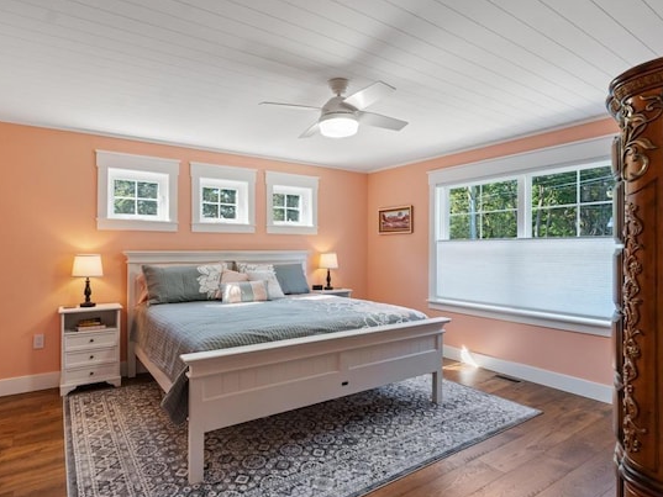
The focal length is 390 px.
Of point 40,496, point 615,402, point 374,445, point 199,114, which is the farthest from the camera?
point 199,114

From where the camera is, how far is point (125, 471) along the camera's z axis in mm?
2143

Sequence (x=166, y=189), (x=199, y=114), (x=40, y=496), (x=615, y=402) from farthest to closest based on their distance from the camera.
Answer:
(x=166, y=189) → (x=199, y=114) → (x=40, y=496) → (x=615, y=402)

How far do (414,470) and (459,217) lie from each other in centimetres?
312

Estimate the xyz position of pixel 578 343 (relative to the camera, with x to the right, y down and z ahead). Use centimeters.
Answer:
(219, 85, 363)

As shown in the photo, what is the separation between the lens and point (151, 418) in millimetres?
2806

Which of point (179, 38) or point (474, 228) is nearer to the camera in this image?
point (179, 38)

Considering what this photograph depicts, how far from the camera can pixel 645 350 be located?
897mm

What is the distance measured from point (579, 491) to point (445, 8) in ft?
8.42

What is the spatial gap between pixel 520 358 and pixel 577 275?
978mm

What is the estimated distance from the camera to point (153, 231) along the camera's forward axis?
4.00 metres

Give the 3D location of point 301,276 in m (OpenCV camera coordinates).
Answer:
(-0.35, 0.33, 4.57)

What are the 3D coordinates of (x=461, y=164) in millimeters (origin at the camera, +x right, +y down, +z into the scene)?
(1460, -953, 4560)

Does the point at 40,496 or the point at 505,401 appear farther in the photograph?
the point at 505,401

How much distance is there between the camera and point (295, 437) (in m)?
2.60

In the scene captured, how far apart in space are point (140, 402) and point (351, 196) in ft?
12.1

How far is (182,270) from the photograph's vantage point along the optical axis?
12.5 ft

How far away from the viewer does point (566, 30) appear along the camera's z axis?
2.13m

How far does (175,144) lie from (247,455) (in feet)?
10.4

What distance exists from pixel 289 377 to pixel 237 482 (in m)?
0.63

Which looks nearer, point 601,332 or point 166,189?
point 601,332

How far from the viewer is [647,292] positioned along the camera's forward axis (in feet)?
2.92

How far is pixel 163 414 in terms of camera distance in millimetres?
2879
